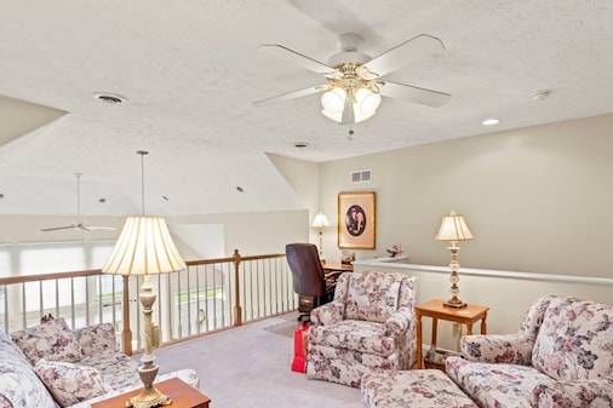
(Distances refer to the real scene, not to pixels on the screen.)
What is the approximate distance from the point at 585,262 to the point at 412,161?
2.18 meters

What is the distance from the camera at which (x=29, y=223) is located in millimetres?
7061

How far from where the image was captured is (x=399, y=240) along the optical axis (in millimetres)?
4585

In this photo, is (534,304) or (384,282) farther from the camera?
(384,282)

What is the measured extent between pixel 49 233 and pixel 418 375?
25.6ft

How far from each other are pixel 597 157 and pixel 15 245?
30.3 feet

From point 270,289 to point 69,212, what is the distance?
4835mm

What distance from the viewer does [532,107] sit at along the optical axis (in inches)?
116

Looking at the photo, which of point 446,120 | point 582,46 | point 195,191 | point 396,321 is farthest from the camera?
point 195,191

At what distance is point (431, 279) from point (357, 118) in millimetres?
2146

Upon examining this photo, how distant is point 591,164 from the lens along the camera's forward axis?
124 inches

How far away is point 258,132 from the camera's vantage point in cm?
384

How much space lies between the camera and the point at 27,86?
2.61 meters

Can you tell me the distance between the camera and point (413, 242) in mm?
4430

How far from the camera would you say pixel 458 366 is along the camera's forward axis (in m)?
2.19

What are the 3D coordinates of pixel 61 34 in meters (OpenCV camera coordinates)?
(-1.28, -0.88, 1.91)

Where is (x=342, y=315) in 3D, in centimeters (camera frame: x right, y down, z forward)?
(37, 112, 336)

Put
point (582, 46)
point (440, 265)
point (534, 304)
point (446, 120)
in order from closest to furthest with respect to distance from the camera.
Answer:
point (582, 46)
point (534, 304)
point (446, 120)
point (440, 265)

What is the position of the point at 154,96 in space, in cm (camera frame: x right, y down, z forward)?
(-119, -84, 281)

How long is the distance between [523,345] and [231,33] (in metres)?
2.71

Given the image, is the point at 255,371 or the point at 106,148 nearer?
the point at 255,371

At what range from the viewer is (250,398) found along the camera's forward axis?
2.70 metres
